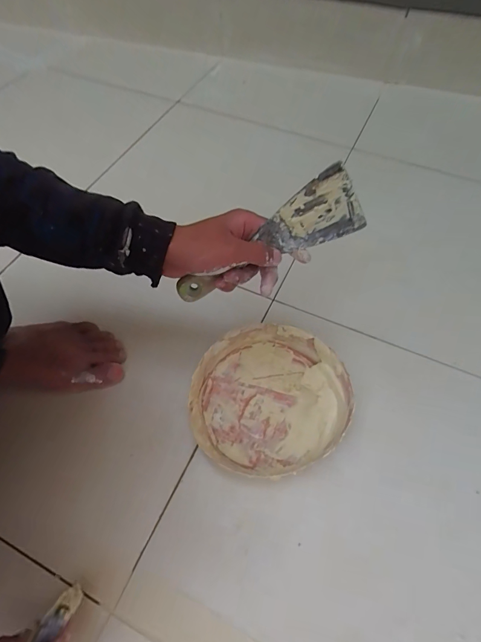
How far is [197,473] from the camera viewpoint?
414 millimetres

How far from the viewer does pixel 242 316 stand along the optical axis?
0.518 metres

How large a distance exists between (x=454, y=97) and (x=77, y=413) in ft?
3.621

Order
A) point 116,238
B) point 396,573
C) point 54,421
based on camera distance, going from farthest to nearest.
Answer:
1. point 54,421
2. point 396,573
3. point 116,238

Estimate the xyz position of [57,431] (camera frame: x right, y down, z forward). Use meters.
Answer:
(-0.205, 0.124, 0.408)

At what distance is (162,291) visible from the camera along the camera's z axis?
0.532 metres

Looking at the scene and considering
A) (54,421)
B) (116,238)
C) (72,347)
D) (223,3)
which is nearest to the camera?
(116,238)

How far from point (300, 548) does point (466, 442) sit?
0.230 metres

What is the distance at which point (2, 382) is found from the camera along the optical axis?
1.375 feet

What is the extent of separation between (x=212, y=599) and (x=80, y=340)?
326mm

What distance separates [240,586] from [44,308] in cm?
41.6

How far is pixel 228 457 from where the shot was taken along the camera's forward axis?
1.375ft

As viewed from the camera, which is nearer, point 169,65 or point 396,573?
point 396,573

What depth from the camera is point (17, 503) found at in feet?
1.245

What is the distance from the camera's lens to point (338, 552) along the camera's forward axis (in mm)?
373

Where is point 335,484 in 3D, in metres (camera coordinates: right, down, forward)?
(0.104, 0.179, 0.399)

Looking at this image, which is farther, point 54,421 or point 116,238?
point 54,421

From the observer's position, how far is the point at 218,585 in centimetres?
36.5

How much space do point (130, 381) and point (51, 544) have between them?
0.613 feet

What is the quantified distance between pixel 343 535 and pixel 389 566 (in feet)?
0.164

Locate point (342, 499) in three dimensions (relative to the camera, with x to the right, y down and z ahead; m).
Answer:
(0.109, 0.192, 0.393)

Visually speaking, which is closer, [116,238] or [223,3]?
[116,238]

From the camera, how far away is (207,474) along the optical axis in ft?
1.356
